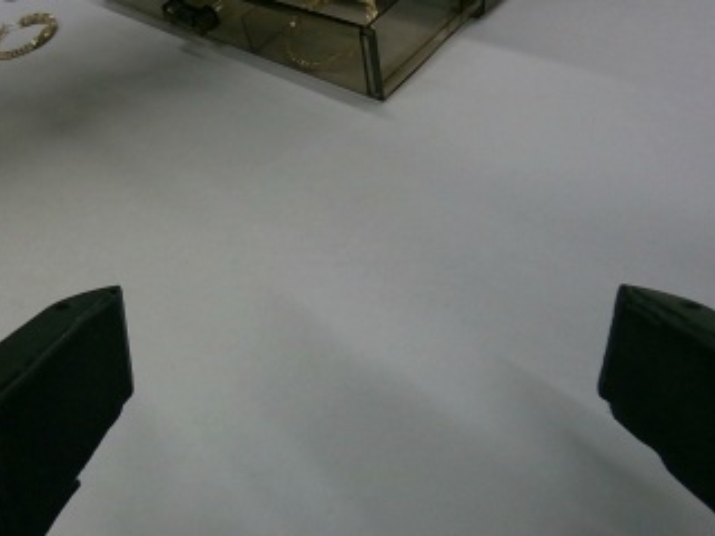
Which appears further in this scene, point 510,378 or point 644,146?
point 644,146

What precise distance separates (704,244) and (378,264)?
89mm

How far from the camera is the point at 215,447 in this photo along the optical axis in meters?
0.121

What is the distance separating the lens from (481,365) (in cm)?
12.6

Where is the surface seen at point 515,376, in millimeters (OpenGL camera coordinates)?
(39, -27, -123)

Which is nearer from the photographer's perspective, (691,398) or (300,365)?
(691,398)

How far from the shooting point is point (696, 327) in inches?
2.84

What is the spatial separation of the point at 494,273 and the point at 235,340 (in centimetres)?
7.7

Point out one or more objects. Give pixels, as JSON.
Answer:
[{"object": "gold hoop earring", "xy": [21, 34]}]

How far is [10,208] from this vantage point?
0.187 metres

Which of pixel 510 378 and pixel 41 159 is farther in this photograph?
pixel 41 159

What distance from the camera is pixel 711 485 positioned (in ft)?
0.236

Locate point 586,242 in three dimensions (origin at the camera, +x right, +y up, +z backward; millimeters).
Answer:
(65, 7, -144)

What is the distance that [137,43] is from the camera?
255mm

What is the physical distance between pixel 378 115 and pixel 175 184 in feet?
0.273

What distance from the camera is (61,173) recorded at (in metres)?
0.196

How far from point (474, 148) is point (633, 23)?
3.74 inches

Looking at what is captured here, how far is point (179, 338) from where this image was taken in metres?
0.141
